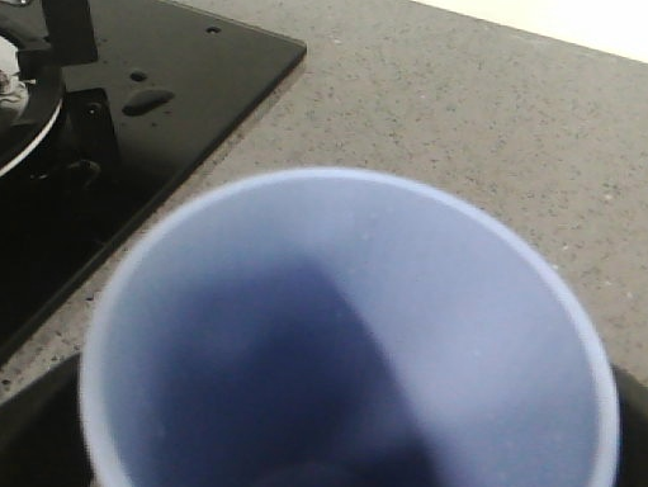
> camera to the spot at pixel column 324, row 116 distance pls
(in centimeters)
32.2 cm
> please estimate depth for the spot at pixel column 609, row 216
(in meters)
0.286 m
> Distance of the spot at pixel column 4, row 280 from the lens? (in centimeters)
23.2 cm
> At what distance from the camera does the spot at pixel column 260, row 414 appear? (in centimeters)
15.7 cm
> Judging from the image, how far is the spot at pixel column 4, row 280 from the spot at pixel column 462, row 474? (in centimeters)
18.0 cm
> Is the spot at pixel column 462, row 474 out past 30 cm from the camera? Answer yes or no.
No
